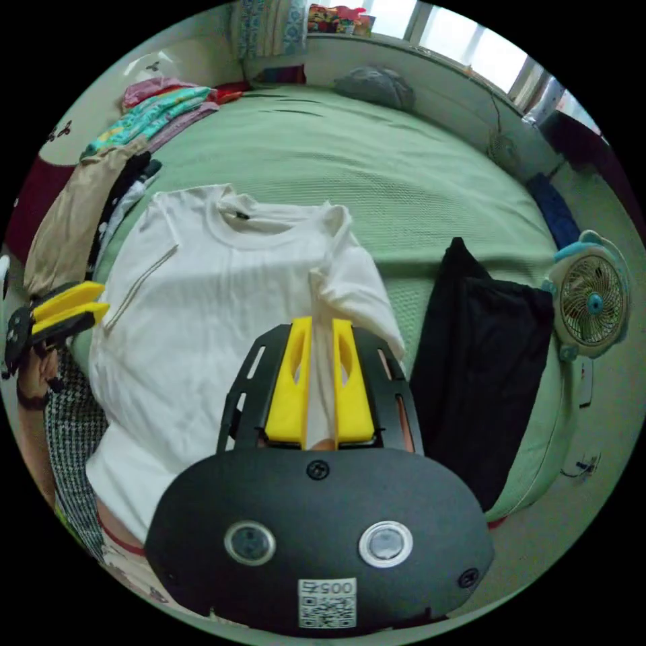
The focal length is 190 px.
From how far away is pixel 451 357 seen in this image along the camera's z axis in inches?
7.20

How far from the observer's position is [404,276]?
0.214m

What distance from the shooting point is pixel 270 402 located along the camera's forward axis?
6.9cm

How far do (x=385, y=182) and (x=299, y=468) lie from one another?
387 millimetres

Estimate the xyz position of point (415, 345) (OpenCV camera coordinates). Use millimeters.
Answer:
(98, 20, 191)

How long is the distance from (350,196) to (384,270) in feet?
0.476

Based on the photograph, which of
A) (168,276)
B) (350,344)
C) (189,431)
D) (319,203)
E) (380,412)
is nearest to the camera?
(380,412)

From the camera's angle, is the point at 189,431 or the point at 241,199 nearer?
the point at 189,431

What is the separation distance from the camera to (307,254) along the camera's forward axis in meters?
0.202

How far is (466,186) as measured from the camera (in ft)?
1.080

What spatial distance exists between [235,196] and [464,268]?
1.087 feet

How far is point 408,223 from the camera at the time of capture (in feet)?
0.819

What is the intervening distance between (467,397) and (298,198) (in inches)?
13.67

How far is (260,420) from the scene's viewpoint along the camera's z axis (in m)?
0.062

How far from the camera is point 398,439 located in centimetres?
5.7

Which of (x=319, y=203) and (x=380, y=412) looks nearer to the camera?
(x=380, y=412)

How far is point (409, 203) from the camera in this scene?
0.263 m

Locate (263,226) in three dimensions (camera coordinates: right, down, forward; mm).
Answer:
(-81, -129, 214)

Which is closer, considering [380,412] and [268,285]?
[380,412]

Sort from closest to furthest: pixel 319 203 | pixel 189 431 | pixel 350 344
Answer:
pixel 350 344 < pixel 189 431 < pixel 319 203

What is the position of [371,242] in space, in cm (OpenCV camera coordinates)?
(6.0, -11.0, 22.8)

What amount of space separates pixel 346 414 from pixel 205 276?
22.0 cm

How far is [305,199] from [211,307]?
0.200 m
